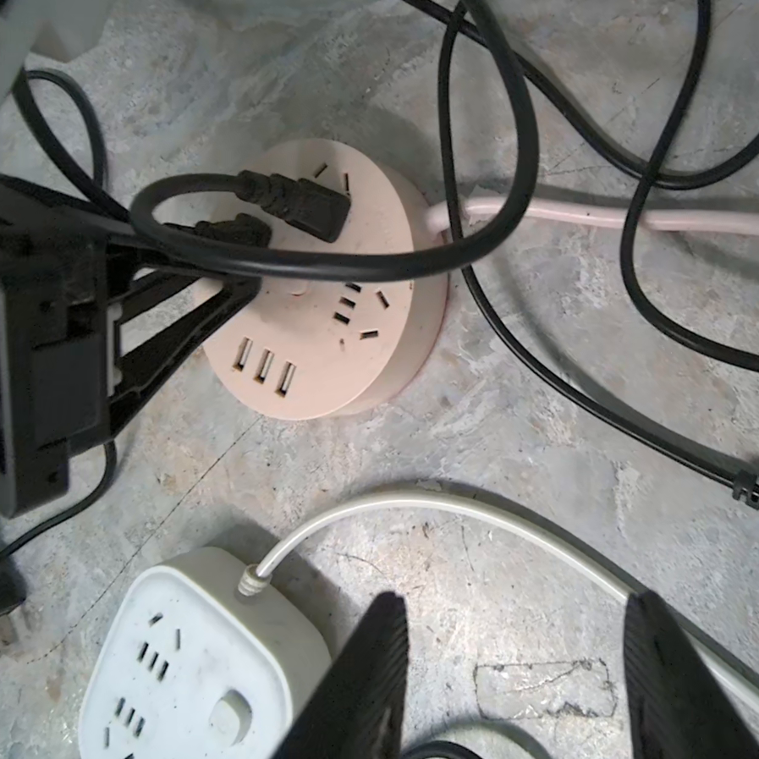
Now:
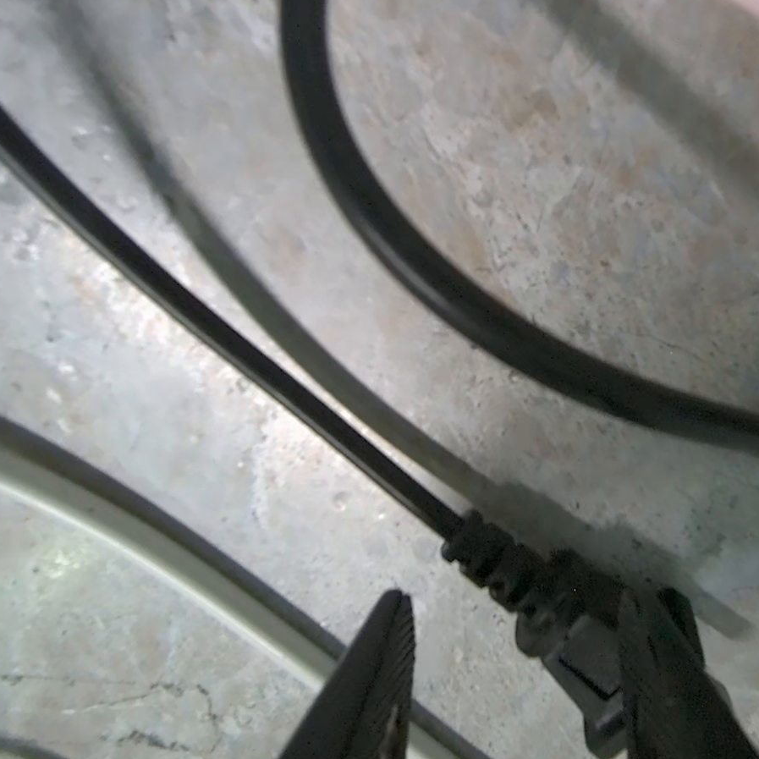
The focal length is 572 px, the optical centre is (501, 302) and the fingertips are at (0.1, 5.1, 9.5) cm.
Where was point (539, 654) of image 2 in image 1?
out of view
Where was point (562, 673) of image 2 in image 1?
out of view
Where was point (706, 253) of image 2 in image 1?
out of view
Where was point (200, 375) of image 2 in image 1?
[586, 454]
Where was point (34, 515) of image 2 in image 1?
[513, 549]
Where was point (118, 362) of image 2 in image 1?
[549, 455]
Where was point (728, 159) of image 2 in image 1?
out of view
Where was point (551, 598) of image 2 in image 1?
out of view
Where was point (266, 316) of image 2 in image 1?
[613, 415]
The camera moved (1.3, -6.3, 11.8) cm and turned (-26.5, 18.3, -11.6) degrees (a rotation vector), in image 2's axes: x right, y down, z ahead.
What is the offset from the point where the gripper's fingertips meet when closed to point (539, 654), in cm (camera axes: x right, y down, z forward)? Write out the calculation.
Match in image 1: out of view, so can't triangulate
Estimated depth ~ 10.4 cm
Right of the camera ~ 0.7 cm
Down from the camera ~ 6.0 cm
Offset = (right, down, depth) - fingertips = (0.7, 6.0, 10.4) - (0.1, 5.1, 9.5) = (0.6, 0.9, 0.9) cm
Would closing now pinch that exact spot? maybe
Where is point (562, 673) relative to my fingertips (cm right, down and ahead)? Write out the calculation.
Match in image 1: out of view, so can't triangulate
Estimated depth ~ 10.3 cm
Right of the camera ~ 1.1 cm
Down from the camera ~ 6.2 cm
Offset = (right, down, depth) - fingertips = (1.1, 6.2, 10.3) - (0.1, 5.1, 9.5) = (1.0, 1.1, 0.8) cm
Would closing now pinch that exact spot? maybe
